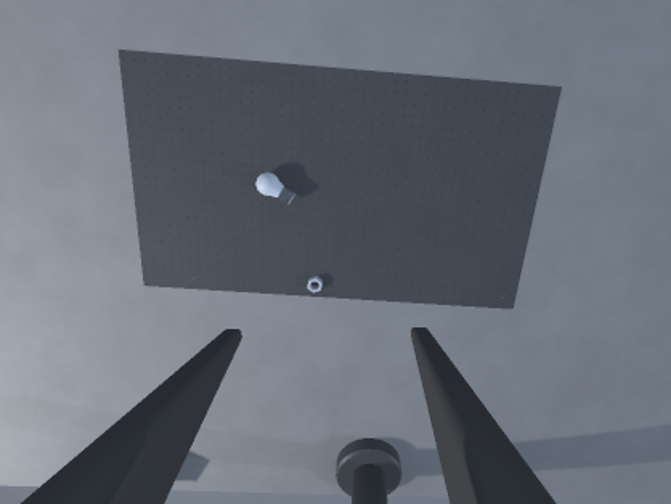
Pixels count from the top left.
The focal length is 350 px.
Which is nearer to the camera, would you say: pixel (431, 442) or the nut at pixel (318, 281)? nut at pixel (318, 281)
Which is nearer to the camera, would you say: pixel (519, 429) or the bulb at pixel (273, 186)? bulb at pixel (273, 186)
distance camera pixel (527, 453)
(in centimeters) 48.0
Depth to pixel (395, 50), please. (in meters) 0.336
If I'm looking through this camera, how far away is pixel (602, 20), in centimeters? 31.5
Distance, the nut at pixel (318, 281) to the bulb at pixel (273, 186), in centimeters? 11.9
